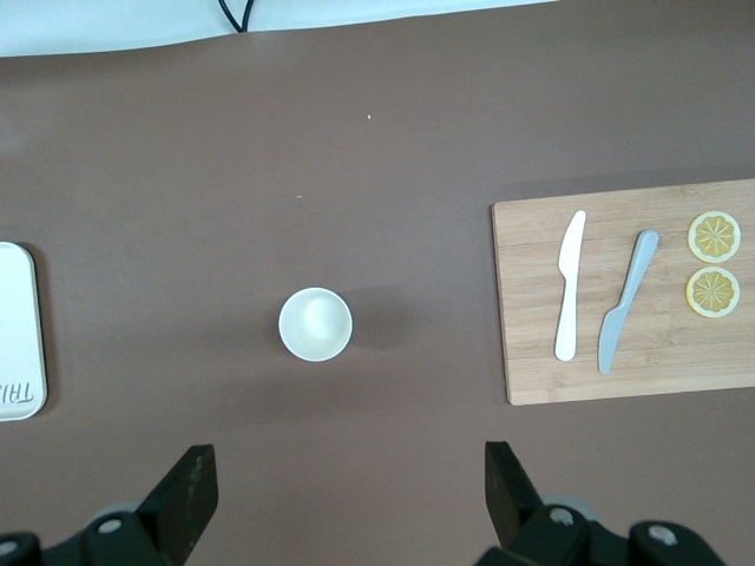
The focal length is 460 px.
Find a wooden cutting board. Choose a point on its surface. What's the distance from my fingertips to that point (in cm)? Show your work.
Where the fingertips would meet: pixel (350, 451), depth ≈ 16.4 cm
Wooden cutting board: pixel (673, 350), depth ≈ 51.9 cm
Forward = object depth − fingertip depth = 51.9 − 16.4 = 35.5 cm
Right of the fingertips ≈ 34.7 cm
Down from the fingertips ≈ 1.6 cm
Total distance = √(forward² + right² + down²) = √(35.5² + 34.7² + 1.6²) = 49.7 cm
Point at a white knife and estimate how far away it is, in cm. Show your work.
Location: (572, 238)
Edges: (562, 360), (574, 216)
Size in the image = √((574 − 562)² + (360 − 216)²) = 144 px
True size ≈ 16.5 cm
Depth = focal length × true size / size in the image = 460 × 16.5 / 144 = 52.7 cm
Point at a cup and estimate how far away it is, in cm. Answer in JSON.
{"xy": [315, 317], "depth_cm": 55.1}
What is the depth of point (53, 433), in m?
0.57
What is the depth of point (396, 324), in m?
0.55
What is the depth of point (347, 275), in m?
0.55
